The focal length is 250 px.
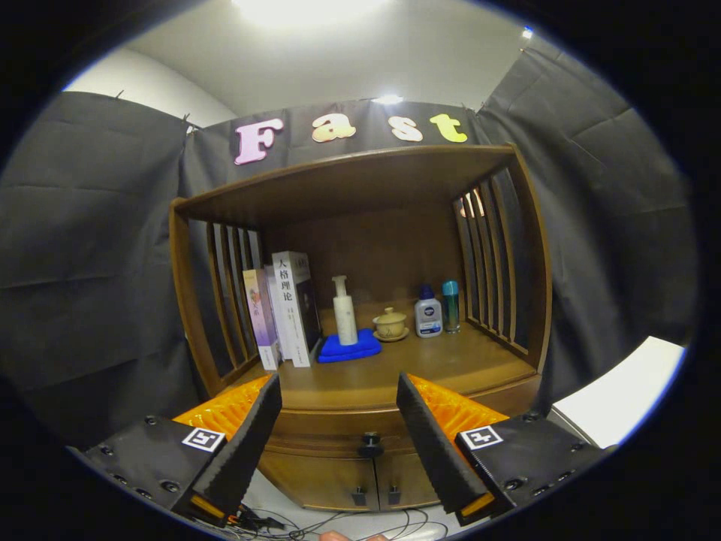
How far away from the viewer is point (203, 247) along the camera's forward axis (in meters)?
0.830

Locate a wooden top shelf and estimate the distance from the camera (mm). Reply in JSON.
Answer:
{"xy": [351, 176], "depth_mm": 349}

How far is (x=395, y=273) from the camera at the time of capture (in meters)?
0.633

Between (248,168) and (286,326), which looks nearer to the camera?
(286,326)

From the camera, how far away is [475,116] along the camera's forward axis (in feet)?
3.706

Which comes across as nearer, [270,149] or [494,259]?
[494,259]

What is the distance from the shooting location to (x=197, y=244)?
82.2 centimetres

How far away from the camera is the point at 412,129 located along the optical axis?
3.626 feet

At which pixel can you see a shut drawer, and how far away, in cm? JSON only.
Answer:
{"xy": [336, 436], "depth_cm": 28.4}

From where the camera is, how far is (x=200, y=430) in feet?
0.186

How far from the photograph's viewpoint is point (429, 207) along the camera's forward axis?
629 mm

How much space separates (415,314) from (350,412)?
0.313 metres

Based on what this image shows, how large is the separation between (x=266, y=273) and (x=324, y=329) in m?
0.250

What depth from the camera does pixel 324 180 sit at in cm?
34.6

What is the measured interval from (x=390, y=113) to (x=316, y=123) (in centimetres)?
42.2

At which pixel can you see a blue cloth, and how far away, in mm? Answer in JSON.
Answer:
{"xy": [358, 350], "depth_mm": 473}

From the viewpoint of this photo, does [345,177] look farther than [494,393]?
Yes

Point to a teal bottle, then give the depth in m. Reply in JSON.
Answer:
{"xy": [451, 306], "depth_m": 0.534}

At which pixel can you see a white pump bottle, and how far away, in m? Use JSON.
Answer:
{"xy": [345, 312], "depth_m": 0.531}

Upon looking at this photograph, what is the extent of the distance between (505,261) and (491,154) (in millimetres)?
234

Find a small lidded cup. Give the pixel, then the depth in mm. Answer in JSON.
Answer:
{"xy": [390, 324], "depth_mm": 531}

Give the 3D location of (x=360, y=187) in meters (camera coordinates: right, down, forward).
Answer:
(0.001, -0.166, 0.408)

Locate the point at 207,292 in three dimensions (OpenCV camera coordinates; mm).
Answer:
(-585, 93, 812)
